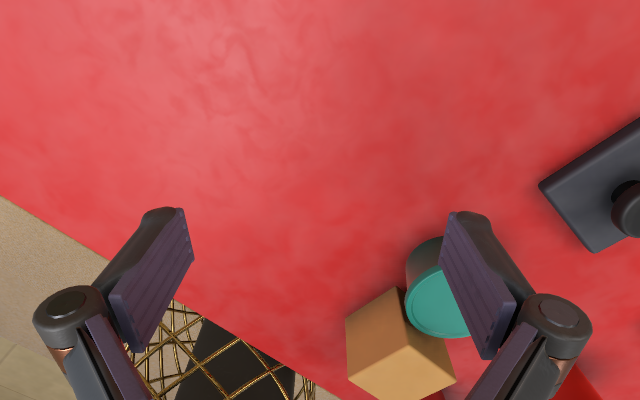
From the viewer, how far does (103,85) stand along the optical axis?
308 millimetres

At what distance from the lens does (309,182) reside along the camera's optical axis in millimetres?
354

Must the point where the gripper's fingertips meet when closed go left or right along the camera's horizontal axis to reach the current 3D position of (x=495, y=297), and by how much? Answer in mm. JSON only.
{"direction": "right", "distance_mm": 49}

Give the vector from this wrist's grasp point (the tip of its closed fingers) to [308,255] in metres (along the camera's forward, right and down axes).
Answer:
(0.267, -0.011, 0.050)

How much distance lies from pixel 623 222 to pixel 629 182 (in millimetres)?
43

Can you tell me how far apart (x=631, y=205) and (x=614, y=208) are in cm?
1.4

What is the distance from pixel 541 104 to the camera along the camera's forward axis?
0.308 meters

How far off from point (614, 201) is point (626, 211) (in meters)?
0.035

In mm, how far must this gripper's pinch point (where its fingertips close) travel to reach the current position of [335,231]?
250

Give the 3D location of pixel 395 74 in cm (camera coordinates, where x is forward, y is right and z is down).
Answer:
(29.8, 6.4, -10.6)

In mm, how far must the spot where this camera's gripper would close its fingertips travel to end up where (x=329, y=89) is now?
202

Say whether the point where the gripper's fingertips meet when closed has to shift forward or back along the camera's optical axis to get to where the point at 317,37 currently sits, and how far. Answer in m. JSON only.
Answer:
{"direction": "forward", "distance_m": 0.149}

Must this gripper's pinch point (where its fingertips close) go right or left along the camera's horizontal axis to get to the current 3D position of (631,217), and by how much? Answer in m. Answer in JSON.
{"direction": "right", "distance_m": 0.269}

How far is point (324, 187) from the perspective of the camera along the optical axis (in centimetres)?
35.6

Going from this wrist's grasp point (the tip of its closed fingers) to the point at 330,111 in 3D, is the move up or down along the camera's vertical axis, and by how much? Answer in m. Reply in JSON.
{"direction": "up", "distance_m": 0.092}

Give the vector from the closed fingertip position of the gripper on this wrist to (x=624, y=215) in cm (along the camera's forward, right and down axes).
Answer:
(16.8, 26.3, 0.0)

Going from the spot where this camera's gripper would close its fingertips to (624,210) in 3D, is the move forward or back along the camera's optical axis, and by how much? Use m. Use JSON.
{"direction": "forward", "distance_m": 0.166}

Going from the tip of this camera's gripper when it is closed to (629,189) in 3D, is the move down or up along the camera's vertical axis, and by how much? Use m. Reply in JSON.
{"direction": "up", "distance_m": 0.022}

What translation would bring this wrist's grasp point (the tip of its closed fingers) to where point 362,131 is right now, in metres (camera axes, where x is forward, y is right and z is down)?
(0.189, 0.041, -0.076)

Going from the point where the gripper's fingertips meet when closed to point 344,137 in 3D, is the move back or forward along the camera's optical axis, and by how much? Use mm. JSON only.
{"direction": "forward", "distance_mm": 192}
